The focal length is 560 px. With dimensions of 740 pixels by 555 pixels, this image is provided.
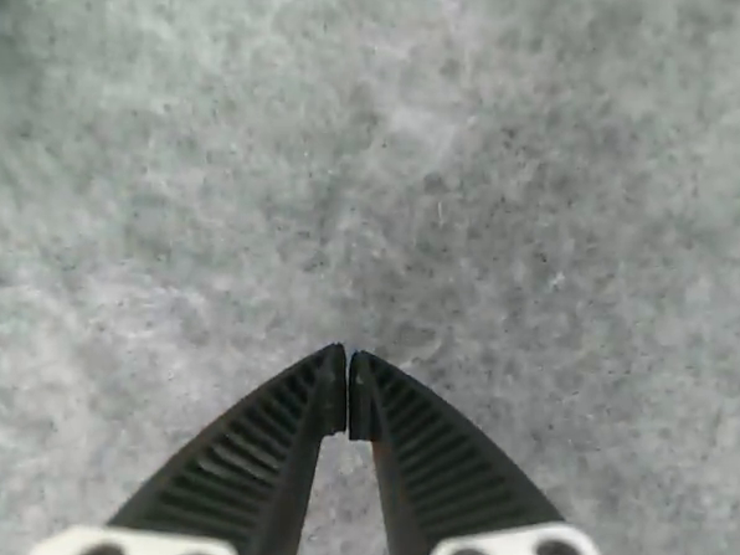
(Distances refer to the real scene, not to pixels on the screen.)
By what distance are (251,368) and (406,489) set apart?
2.43 inches

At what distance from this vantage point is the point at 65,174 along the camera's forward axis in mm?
135

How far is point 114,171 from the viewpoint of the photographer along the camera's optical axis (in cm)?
13.5

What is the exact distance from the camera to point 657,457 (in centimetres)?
14.1

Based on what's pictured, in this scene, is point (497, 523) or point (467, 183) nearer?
point (497, 523)

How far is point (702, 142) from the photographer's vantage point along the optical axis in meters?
0.136

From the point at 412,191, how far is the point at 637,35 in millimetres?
67

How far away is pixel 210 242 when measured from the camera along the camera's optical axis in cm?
13.6

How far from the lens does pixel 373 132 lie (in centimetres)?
13.5

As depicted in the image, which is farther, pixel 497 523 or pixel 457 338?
pixel 457 338

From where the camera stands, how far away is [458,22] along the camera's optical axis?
134 mm

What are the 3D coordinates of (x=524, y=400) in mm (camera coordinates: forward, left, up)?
(139, -39, -31)

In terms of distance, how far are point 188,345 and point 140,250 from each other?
2.5 centimetres

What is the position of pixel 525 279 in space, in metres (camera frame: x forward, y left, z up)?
(0.138, -0.039, -0.001)

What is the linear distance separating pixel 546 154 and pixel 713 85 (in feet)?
0.147

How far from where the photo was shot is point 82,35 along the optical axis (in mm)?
134

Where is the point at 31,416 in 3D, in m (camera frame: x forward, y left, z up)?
(0.138, 0.081, -0.033)

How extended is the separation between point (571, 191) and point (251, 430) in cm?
9.3

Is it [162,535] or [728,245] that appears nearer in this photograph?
[162,535]

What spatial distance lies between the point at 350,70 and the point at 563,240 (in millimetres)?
66

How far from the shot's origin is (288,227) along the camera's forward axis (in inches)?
5.36
